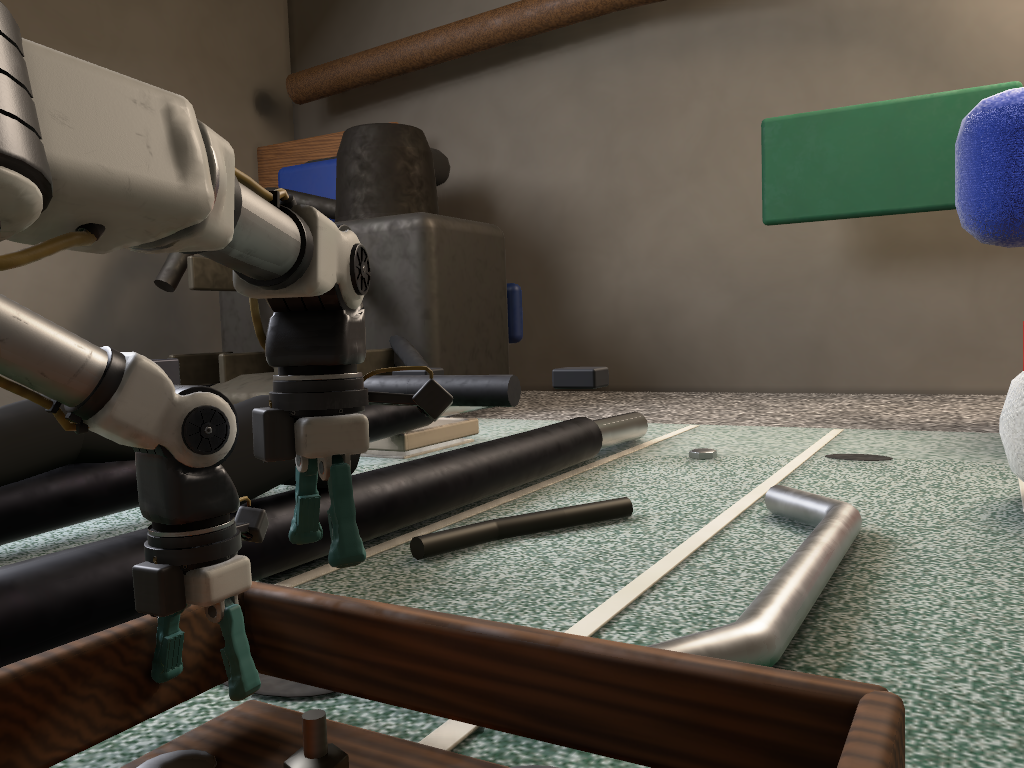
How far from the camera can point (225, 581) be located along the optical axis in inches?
24.80

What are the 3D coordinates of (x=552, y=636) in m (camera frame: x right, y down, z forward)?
(0.029, 0.184, 0.613)

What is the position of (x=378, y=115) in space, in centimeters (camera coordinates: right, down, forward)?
(-79.9, -160.7, 504.5)

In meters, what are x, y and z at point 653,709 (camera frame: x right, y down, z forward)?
(0.096, 0.220, 0.569)

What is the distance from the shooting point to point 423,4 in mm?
4829

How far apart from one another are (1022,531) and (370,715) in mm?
1076

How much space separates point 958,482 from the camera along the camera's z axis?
5.586 feet

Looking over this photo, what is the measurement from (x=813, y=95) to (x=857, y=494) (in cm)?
278.1

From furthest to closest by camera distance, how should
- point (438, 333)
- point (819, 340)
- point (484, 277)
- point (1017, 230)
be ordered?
1. point (819, 340)
2. point (484, 277)
3. point (438, 333)
4. point (1017, 230)

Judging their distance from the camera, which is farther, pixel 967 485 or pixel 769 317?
pixel 769 317

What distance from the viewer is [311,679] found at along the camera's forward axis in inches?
28.52

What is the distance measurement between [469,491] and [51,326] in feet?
3.491

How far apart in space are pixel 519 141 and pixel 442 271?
158.3cm

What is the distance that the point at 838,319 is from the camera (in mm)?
3856

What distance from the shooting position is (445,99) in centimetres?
480.5

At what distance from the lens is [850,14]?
3.735 metres

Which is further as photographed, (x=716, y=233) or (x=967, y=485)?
(x=716, y=233)

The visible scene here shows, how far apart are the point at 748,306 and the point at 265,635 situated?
362.1 cm

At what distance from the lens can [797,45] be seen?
12.643 feet

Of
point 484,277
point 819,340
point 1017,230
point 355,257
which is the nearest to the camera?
point 355,257

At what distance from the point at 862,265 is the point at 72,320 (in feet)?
12.230

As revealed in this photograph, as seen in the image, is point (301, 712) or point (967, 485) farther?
point (967, 485)

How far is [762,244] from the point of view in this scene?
157.39 inches
